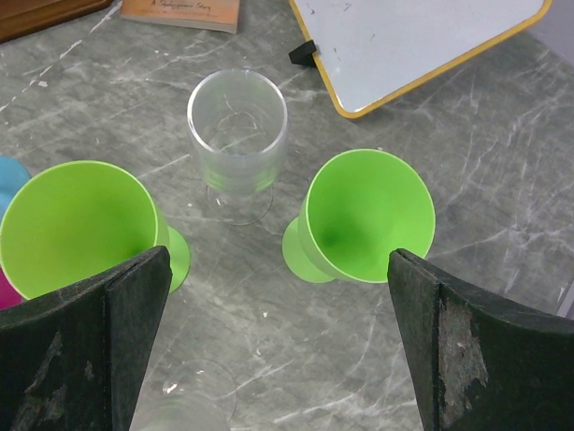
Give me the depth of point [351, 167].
Around 24.9 centimeters.
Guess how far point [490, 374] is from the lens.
Around 7.6 centimeters.
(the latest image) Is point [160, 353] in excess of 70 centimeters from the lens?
No.
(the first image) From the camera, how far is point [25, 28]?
Around 38.4 centimeters.
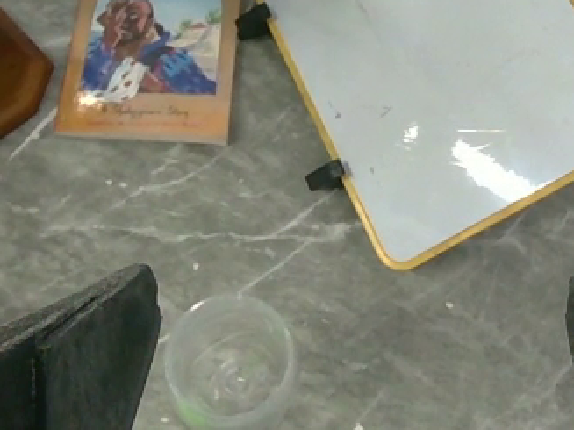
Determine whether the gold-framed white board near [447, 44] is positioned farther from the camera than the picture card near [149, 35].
No.
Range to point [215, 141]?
Around 54.7 centimeters.
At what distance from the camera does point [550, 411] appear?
Around 49.3 centimeters.
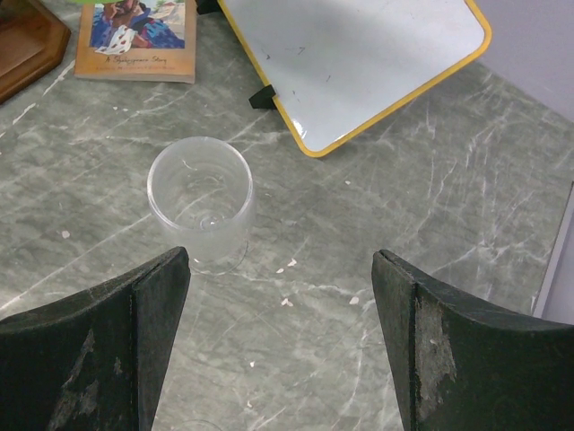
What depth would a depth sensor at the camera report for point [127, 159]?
Around 37.4 centimeters.
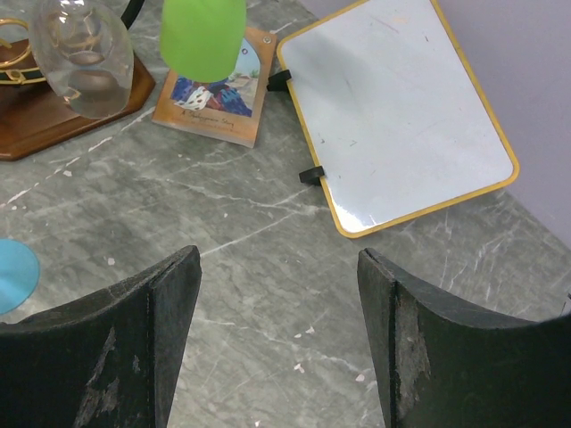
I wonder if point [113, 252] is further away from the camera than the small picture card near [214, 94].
No.
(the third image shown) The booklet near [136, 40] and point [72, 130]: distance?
Around 12.7 centimeters.
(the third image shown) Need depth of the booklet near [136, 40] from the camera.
Around 40.3 centimeters.
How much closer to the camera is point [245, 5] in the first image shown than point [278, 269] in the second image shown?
9.2 centimeters.
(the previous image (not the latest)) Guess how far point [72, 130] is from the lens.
Around 37.1 centimeters.
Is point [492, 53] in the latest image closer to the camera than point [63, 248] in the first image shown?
No.
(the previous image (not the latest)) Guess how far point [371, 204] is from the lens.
Around 41.0 centimeters.
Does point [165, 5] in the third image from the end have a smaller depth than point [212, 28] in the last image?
No.
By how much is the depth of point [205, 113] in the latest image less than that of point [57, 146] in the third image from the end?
10.3 centimeters.
